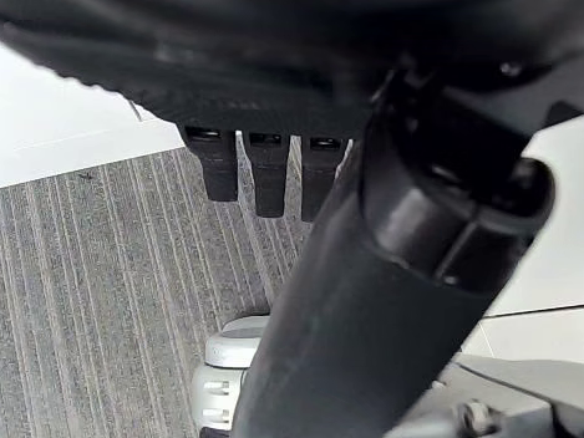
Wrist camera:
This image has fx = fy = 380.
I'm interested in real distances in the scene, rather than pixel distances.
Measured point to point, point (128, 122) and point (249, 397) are 57 cm apart.
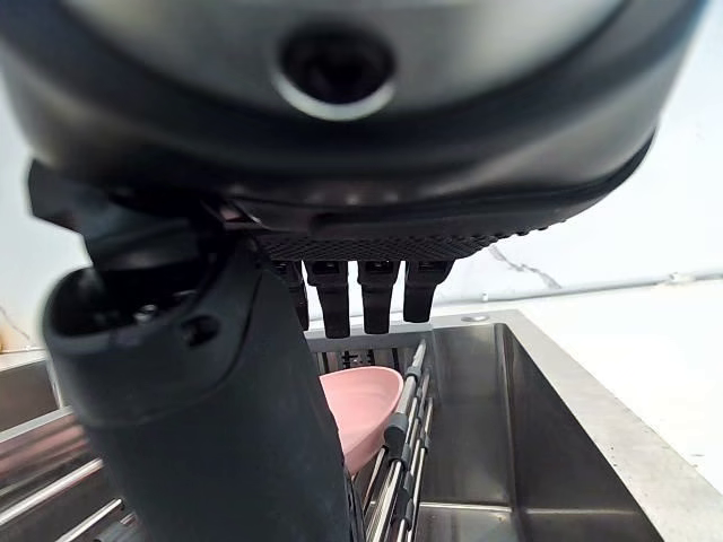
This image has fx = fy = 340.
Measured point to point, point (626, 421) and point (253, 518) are 14 cm apart.
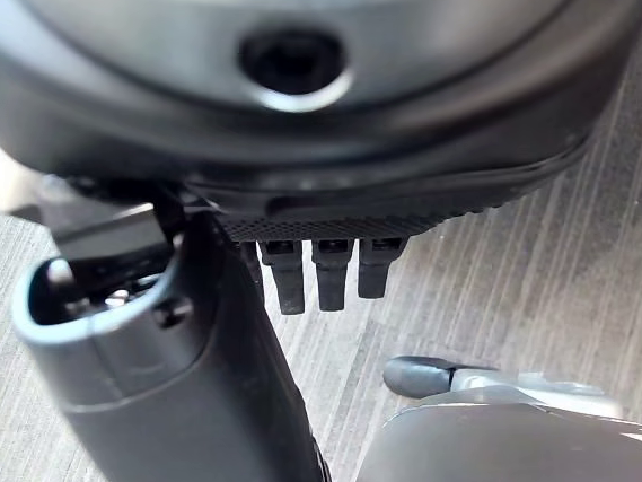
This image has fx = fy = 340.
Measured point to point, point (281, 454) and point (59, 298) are 6 cm apart.
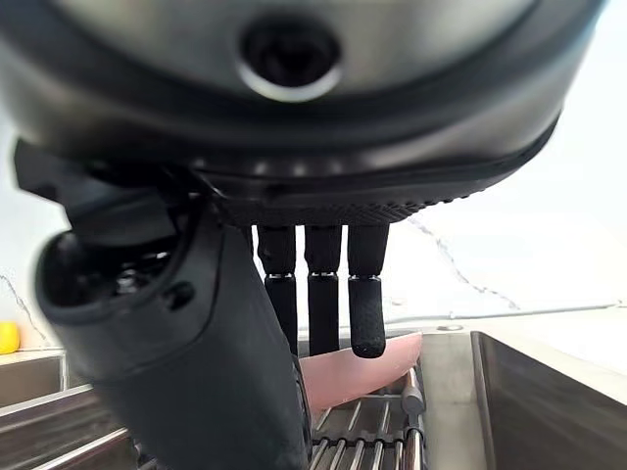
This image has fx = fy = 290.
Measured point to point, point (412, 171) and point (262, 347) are 5 cm apart.
